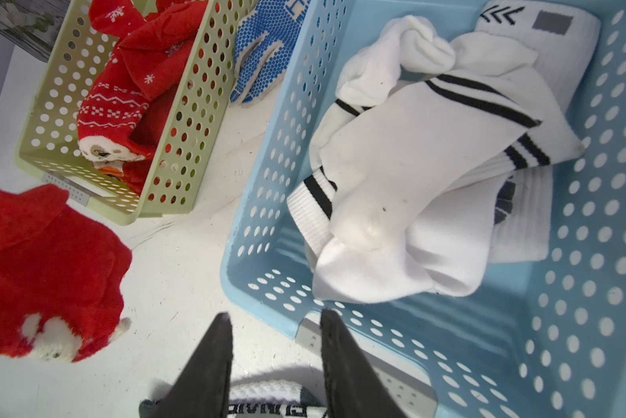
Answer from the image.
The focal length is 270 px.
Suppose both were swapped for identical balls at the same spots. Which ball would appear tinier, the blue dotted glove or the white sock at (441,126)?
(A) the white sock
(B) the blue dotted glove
(B)
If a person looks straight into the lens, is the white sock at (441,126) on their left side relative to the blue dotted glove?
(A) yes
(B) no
(A)
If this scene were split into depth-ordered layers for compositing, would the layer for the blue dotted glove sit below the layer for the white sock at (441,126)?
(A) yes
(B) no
(A)
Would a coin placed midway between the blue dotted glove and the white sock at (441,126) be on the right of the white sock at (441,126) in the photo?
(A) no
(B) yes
(A)
